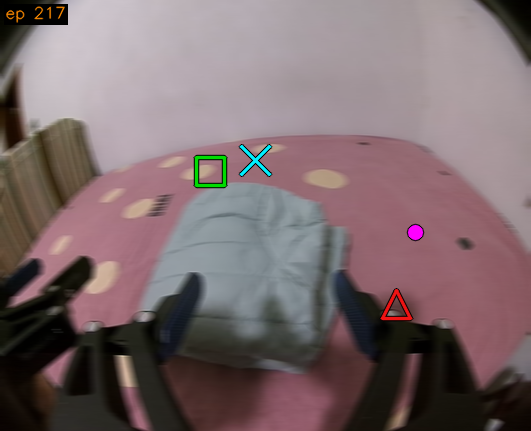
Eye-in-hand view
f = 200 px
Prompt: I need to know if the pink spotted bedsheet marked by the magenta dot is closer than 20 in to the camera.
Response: Yes.

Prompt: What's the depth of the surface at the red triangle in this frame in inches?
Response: I'd say 9.2 in.

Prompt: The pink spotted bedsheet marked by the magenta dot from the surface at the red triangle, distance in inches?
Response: Best guess: 7.1 in.

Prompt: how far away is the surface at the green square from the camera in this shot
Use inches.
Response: Roughly 25.4 in from the viewpoint.

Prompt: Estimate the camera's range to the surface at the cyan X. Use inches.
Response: Maybe 26.4 in.

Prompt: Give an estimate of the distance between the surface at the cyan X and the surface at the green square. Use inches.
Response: I get 6.1 in.

